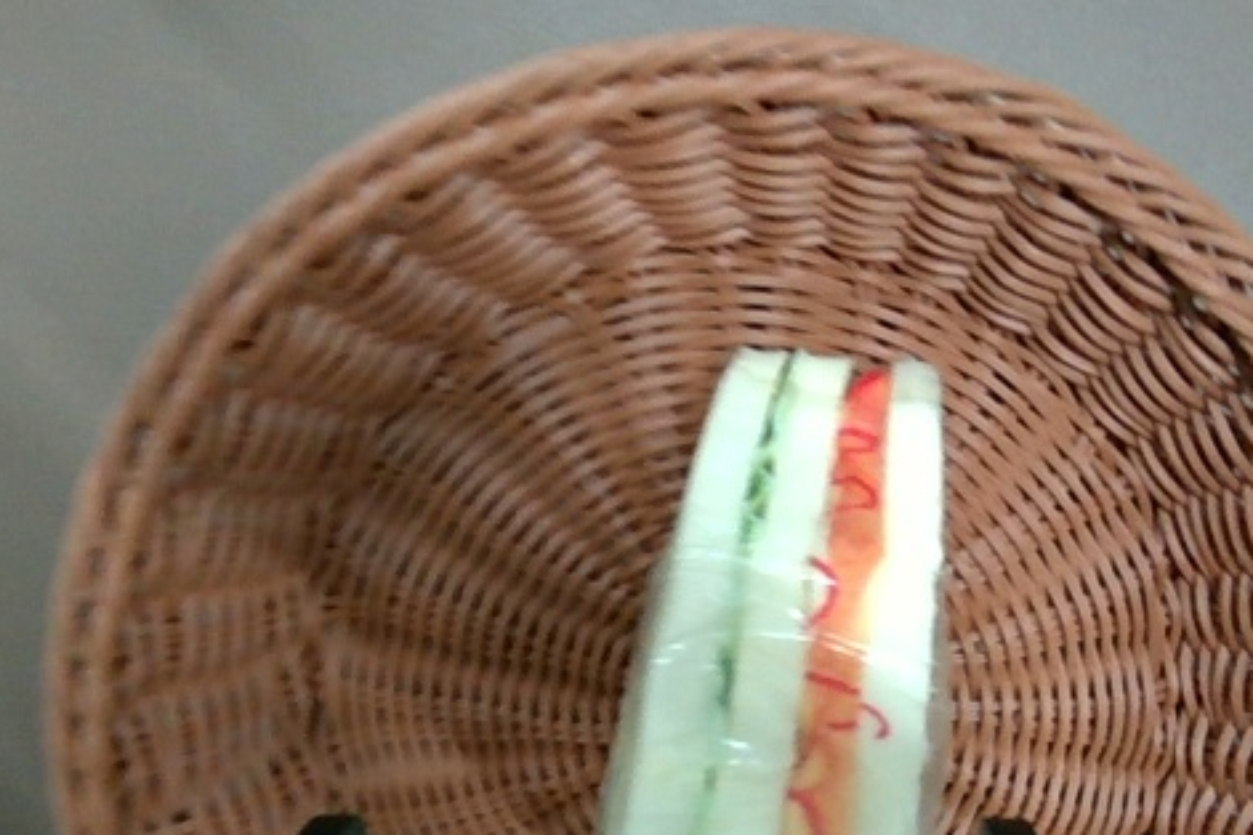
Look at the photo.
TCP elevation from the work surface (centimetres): 10.5
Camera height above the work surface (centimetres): 26.0
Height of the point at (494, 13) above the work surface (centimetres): 0.0
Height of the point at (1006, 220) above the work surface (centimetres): 3.9
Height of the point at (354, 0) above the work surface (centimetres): 0.0
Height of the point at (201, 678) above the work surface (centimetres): 3.1
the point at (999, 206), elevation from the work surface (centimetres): 4.1
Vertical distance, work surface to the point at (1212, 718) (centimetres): 2.1
